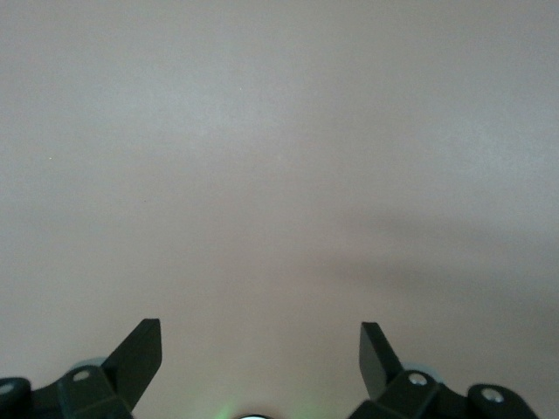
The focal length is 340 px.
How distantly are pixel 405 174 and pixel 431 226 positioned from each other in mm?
106

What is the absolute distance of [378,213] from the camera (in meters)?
0.612

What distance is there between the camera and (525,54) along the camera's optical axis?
1.827 feet

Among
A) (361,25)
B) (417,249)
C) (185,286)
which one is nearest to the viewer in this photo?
(361,25)

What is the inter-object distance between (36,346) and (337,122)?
2.491ft

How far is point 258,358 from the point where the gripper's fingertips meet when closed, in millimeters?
554

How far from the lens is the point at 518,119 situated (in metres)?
0.572

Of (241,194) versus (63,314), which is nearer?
(241,194)

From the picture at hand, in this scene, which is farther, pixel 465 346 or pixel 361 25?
pixel 465 346

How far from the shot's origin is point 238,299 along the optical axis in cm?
65.5

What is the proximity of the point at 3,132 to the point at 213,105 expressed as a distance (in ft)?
1.353

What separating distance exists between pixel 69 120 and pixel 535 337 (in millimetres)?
958

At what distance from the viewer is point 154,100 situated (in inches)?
24.15

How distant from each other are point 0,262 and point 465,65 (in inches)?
37.59

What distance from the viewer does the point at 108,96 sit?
0.618 meters

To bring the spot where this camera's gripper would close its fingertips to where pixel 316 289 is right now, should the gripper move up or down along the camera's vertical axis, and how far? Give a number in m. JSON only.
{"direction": "down", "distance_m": 0.082}

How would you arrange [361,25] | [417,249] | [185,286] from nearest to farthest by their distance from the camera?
[361,25] < [417,249] < [185,286]

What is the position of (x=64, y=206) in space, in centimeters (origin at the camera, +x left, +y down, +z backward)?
(42.5, -1.3, -65.5)

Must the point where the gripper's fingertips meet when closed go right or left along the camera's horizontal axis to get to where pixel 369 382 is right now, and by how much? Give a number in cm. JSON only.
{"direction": "right", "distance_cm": 4.5}

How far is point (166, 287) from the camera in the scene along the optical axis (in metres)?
0.663

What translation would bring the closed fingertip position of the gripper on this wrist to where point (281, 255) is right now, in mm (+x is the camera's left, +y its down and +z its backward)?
(-9, 17, -472)

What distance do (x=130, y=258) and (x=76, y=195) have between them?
6.32 inches

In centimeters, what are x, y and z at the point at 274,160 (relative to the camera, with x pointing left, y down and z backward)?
(1.4, -9.6, -61.2)

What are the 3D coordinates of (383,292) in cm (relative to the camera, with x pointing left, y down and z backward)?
(-19.0, 14.9, -63.1)

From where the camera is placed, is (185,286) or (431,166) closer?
(431,166)

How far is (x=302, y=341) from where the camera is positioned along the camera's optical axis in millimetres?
657

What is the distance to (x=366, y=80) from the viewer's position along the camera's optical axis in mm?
581
